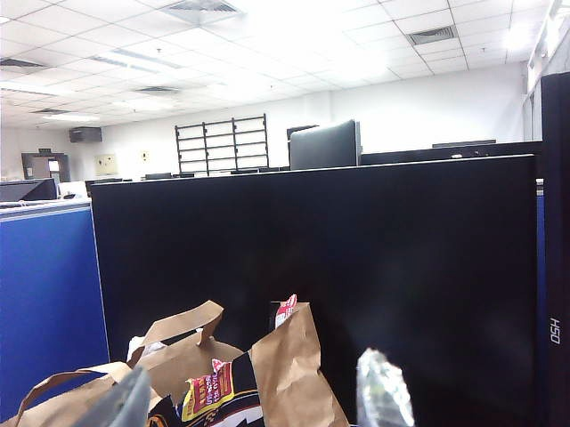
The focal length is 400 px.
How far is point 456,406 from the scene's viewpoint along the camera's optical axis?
20.72 inches

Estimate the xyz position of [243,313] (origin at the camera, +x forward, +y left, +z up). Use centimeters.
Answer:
(59.3, 6.8, -14.9)

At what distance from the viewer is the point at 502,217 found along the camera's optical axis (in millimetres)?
490

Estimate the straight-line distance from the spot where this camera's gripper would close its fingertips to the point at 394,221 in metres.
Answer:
0.45

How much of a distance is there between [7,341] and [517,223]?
0.87 meters

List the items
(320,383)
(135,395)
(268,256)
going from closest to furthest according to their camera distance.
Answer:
(135,395), (320,383), (268,256)

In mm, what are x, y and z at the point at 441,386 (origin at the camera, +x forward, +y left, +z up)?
(529, -197, -227)

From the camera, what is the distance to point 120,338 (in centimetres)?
65.4

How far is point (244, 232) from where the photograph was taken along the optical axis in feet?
1.90

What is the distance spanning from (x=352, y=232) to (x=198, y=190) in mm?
231

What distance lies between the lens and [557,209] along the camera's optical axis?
45.4 cm

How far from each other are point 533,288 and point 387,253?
17.3 centimetres

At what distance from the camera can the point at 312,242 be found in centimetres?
55.4

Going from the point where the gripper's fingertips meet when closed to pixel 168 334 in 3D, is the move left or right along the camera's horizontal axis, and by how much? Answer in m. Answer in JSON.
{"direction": "left", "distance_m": 0.119}

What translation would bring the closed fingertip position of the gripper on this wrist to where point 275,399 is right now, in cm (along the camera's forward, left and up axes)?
(33.1, 0.6, -16.0)

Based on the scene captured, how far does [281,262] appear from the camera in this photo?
569 millimetres

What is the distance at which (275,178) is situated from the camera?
55.9cm

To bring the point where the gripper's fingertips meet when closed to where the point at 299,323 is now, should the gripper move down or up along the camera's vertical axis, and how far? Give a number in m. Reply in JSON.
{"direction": "down", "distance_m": 0.091}

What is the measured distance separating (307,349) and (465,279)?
21.6cm

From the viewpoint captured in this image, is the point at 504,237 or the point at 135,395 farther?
the point at 504,237

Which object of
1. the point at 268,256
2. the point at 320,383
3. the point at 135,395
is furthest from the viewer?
the point at 268,256

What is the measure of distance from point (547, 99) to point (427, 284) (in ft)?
0.83

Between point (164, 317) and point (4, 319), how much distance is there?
0.35 m

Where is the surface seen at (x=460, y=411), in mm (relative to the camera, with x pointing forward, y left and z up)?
(526, -220, -258)

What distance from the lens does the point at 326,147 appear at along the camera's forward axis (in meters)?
0.87
